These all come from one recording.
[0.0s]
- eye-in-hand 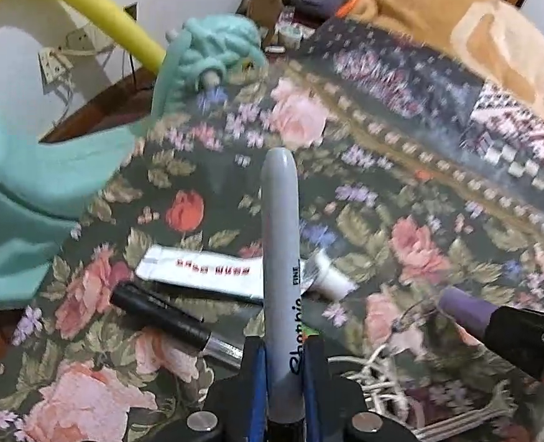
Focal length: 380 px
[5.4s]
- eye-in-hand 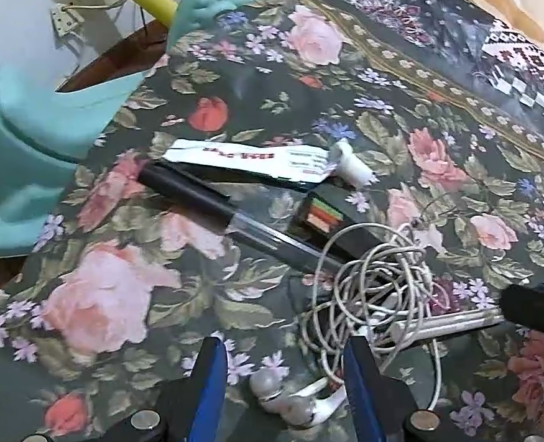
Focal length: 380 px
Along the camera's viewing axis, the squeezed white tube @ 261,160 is 0.19 metres out.
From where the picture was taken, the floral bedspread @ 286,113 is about 0.23 metres away.
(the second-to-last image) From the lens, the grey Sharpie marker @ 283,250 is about 0.10 metres away.
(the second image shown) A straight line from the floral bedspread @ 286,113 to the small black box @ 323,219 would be 0.08 metres long.
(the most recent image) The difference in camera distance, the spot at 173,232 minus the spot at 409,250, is -0.03 metres.
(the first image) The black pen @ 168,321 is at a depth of 0.16 metres.
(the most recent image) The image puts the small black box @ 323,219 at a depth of 0.18 metres.
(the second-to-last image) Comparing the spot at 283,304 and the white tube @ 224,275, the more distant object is the white tube @ 224,275.
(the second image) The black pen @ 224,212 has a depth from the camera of 0.17 metres.
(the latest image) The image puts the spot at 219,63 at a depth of 0.25 metres.
